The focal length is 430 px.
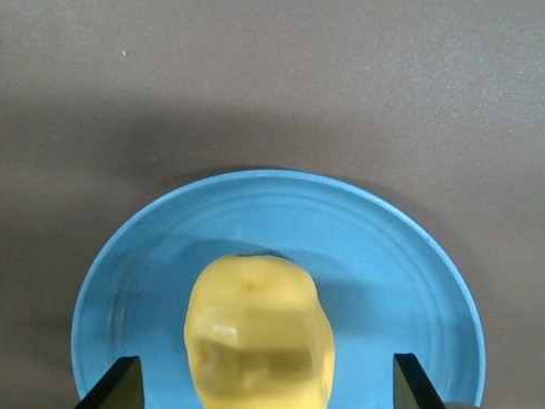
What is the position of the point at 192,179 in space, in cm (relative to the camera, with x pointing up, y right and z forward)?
(1.2, -3.8, 20.9)

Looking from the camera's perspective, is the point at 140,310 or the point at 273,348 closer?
the point at 273,348

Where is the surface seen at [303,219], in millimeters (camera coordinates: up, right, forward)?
(-7, 15, 197)

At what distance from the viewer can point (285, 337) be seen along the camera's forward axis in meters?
0.164

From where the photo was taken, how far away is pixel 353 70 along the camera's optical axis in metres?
0.189

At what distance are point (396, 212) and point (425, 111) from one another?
0.050 m

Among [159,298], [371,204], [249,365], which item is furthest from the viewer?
[159,298]

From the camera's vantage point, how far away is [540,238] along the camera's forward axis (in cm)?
19.4

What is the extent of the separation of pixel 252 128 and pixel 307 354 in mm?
103

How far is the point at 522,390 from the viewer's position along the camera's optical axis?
0.211 m

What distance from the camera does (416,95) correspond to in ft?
0.616

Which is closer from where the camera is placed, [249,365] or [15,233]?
[249,365]

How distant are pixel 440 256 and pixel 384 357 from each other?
0.218 feet

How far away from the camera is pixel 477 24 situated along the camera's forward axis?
0.587 ft

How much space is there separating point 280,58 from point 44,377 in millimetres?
214

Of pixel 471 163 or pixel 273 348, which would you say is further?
pixel 471 163

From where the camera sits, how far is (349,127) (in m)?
0.194

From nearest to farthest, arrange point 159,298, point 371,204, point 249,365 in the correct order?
1. point 249,365
2. point 371,204
3. point 159,298

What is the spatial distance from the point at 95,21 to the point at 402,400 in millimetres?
201

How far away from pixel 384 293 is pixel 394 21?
0.123 meters

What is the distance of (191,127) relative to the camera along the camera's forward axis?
20.3 centimetres

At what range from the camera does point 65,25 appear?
0.657ft

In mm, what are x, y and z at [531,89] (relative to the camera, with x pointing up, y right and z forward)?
(51, 114, 181)
